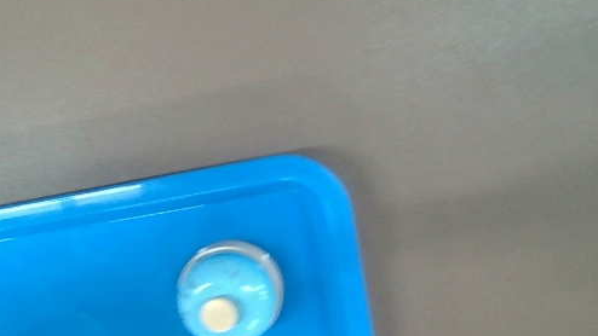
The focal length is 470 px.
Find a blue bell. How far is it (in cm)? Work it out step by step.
Position in the image: (229, 294)
Endpoints: (177, 295), (283, 295)
Apparent span = 283 − 177 = 106 px
Actual span ≈ 6.4 cm
Distance from the camera = focal length × actual span / apparent span = 470 × 6.4 / 106 = 28.4 cm
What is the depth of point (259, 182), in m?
0.26
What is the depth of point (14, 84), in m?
0.29
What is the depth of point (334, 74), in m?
0.27
